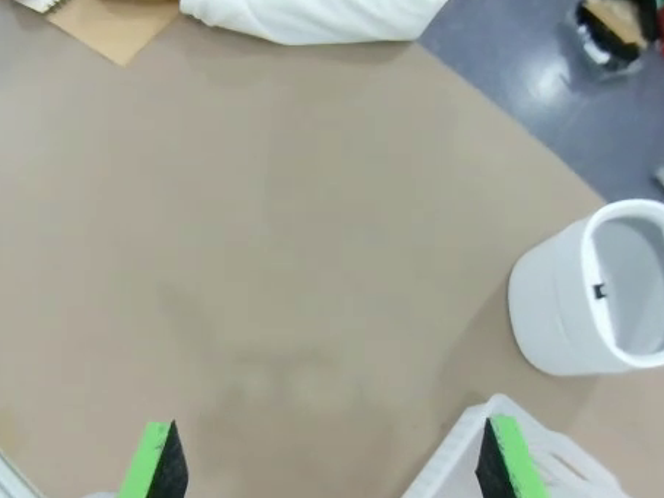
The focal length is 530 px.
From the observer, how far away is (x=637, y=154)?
5.413 ft

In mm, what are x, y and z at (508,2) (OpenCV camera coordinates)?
(645, -923, 1751)

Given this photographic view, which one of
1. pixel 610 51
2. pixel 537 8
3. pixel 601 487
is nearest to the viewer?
pixel 601 487

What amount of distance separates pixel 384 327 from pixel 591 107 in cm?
158.7

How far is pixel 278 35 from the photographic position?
51.9 centimetres

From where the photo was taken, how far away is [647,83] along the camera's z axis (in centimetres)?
173.9

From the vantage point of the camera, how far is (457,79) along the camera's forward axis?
55.3cm

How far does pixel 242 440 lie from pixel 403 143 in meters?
0.321

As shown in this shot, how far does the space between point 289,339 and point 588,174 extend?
148.2cm

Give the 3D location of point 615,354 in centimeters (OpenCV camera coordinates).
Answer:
(20.9, 7.5, 34.8)

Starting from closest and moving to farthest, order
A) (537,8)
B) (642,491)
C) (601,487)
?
(601,487)
(642,491)
(537,8)

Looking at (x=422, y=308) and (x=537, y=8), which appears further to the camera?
(x=537, y=8)

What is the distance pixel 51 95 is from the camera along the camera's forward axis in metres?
0.496

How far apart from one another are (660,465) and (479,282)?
0.294 m

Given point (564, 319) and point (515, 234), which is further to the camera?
point (515, 234)

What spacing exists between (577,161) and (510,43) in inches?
18.82

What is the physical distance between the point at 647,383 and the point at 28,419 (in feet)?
2.039

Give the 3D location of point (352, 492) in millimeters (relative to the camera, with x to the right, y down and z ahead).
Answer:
(17, 212, 429)

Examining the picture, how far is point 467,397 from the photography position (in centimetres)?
46.3

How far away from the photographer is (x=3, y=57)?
503 mm

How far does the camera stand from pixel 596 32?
1.622 m

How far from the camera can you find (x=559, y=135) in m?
1.626

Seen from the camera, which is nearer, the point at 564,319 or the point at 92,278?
the point at 564,319
